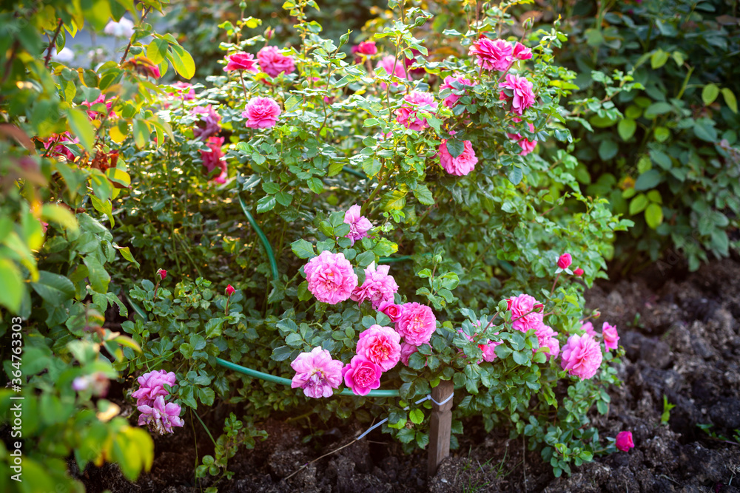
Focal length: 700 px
**Question:** If I drew a straight line from the cluster of pink roses at <372, 339> to the white plant tie at <406, 409>, how long would it be?
**Answer:** Estimated: 7.7 inches.

**Question:** Any idea how far the wooden stake at <440, 426> is from the pink rose at <331, 277>?
**Answer:** Estimated: 12.6 inches.

**Question:** Guess how far the cluster of pink roses at <372, 339> is from the lens.
**Answer:** Looks like 39.5 inches.

**Question:** Which has more distance from the camera: the white plant tie or pixel <702, 372>?
**Answer:** Pixel <702, 372> is the more distant one.

**Question:** What's the z-distance of the pink rose at <331, 277> from the camera?
**Answer:** I'd say 39.7 inches.

**Question:** how far apart pixel <348, 343> and pixel <702, 372>
**Answer:** roughly 34.4 inches

**Question:** how far is pixel <513, 324> from pixel <466, 106> in real life
**Answer:** It's about 14.2 inches.

